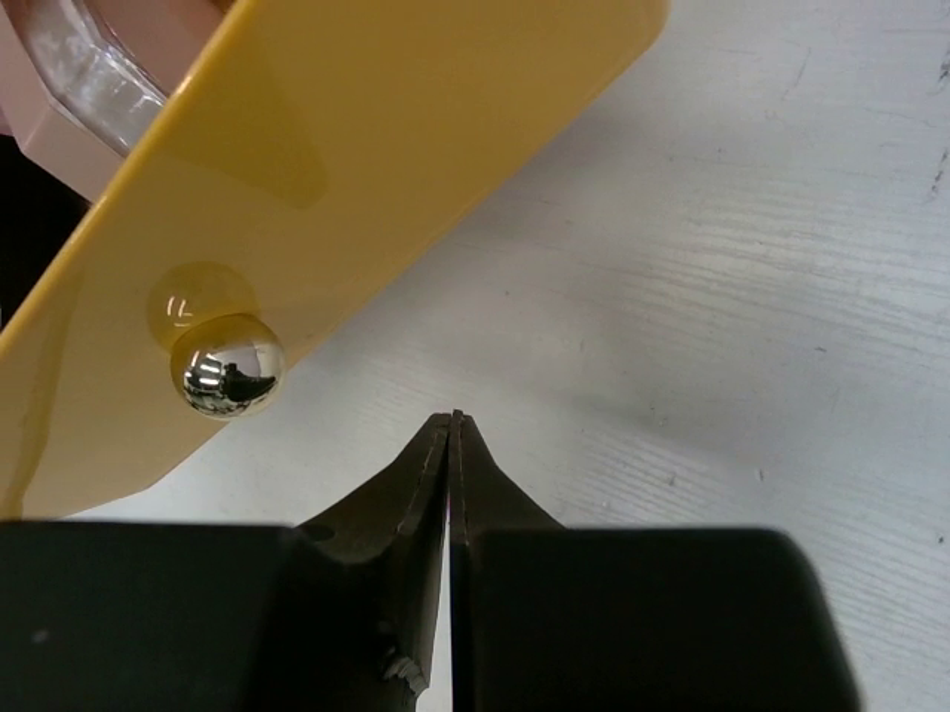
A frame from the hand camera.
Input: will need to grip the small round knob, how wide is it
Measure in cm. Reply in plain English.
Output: Approximately 2.2 centimetres.
